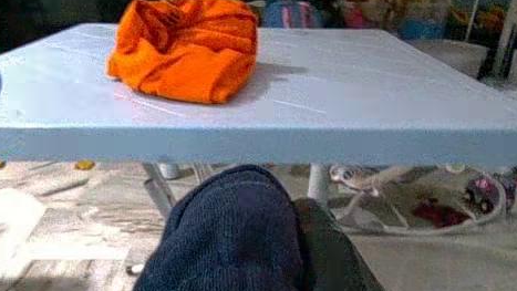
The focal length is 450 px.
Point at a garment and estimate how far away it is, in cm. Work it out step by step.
Location: (187, 49)
Edge pixels: (117, 37), (255, 56)
Apparent size = √((255 - 117)² + (56 - 37)²) = 139 px
True size ≈ 18.1 cm
Distance = focal length × true size / apparent size = 450 × 18.1 / 139 = 58.6 cm
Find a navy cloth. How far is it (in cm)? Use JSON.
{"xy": [227, 256], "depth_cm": 6.5}
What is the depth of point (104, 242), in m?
1.514
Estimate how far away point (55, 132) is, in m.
0.481
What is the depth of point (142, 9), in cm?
56.3
